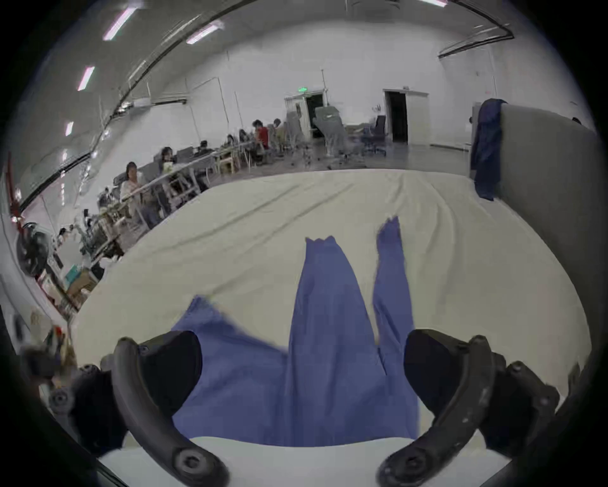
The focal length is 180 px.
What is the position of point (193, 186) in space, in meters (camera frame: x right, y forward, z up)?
(-1.103, 1.525, 0.577)

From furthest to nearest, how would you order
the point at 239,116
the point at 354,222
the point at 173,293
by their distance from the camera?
the point at 239,116
the point at 354,222
the point at 173,293

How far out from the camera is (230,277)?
41.4 centimetres

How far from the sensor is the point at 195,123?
615.9 centimetres

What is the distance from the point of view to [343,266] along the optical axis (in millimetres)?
392

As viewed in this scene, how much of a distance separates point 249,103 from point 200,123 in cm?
264.8

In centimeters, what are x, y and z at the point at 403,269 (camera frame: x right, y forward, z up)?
(21.5, 35.1, -5.6)

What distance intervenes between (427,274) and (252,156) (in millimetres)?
4981

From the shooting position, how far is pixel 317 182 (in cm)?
93.2

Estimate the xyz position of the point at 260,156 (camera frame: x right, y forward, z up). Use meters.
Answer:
(-1.155, 4.310, 2.299)

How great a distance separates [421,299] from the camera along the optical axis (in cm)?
28.2

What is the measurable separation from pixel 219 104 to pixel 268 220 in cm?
837.5

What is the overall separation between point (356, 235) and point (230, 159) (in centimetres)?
517.5

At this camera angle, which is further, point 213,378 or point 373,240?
point 373,240

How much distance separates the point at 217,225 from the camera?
679mm

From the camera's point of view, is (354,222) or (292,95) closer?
(354,222)

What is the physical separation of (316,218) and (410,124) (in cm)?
704.0

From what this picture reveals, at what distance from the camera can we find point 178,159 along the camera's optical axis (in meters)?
1.844

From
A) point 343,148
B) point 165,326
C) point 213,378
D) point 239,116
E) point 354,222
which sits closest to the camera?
point 213,378

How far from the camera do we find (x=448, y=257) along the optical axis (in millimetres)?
346

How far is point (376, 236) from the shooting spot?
463 millimetres

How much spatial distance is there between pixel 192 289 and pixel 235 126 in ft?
26.289
